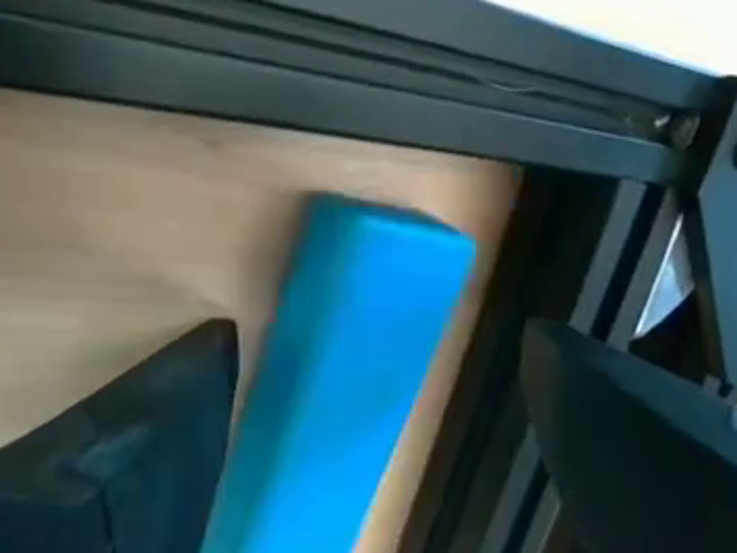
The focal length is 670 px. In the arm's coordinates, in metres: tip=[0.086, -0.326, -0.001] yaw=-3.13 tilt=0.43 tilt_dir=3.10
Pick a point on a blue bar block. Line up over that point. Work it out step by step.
Blue bar block: at (338, 400)
Going straight down, the gripper lands at: (372, 356)
Error right in the image ≈ -0.008 m
Error up in the image ≈ -0.004 m
Image right, in the arm's axes = (cos(yaw), sin(yaw)) = (cos(-3.13), sin(-3.13)) = (-1.000, -0.012)
Image up, in the arm's axes = (-sin(yaw), cos(yaw)) = (0.012, -1.000)
Move = error right × image right + error up × image up = -0.008 × (-1.000, -0.012) + (-0.004) × (0.012, -1.000) = (0.008, 0.004) m
Target = tip + move = (0.086, -0.326) + (0.008, 0.004) = (0.094, -0.322) m
Distance to move = √(0.008² + 0.004²) = 0.009 m
Lined up before the move (within 0.02 m)? 0.009 < 0.02, so yes
